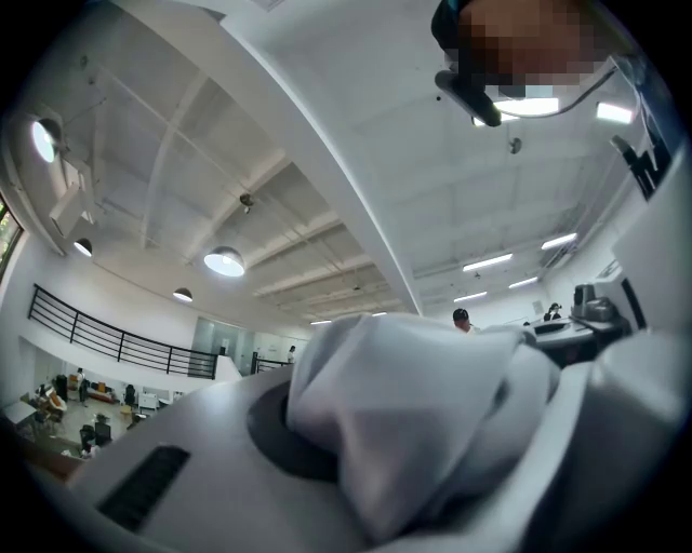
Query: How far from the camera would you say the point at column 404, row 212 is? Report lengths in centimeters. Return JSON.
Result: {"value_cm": 303.5}
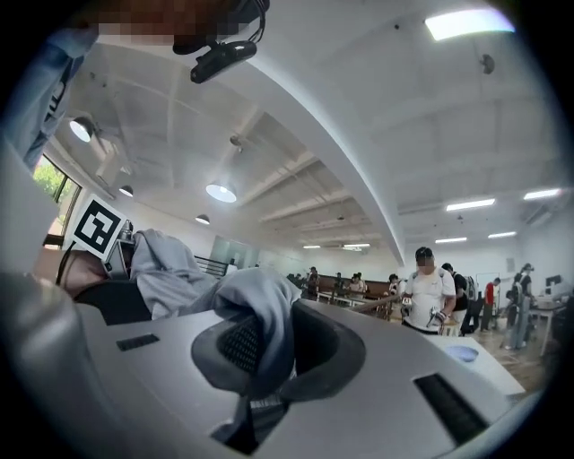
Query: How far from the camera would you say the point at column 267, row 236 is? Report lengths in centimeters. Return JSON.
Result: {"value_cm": 721.3}
